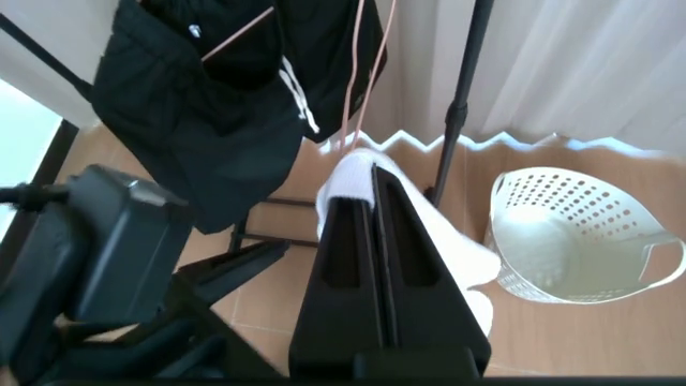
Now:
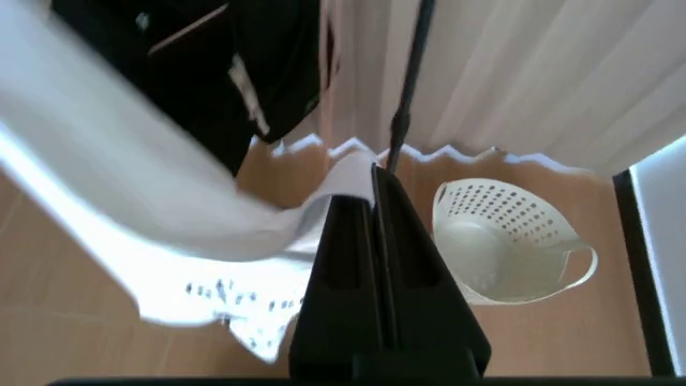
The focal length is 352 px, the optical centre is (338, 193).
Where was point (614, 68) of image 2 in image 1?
out of view
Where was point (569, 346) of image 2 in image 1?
[654, 351]
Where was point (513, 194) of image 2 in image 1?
[581, 183]
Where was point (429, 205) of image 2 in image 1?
[486, 196]
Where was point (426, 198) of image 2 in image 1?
[482, 190]
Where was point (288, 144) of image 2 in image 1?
[335, 141]
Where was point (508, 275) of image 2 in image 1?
[577, 270]
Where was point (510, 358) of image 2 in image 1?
[581, 360]
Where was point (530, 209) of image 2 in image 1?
[601, 199]
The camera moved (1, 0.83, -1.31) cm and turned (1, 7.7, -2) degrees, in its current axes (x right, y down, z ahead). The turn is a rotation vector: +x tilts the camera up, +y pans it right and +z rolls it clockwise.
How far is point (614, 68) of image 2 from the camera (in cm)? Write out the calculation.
Same point in image 1: out of view, so can't triangulate
Depth ≈ 95.9 cm
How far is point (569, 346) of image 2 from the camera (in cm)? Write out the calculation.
Same point in image 1: (654, 351)
Lens distortion: small
Without the rotation = (654, 351) rotated by (-1, -7.7, 2) degrees = (574, 351)
Shift in x = 574 - 569 = 5 px, too small to triangulate
Depth ≈ 121.5 cm
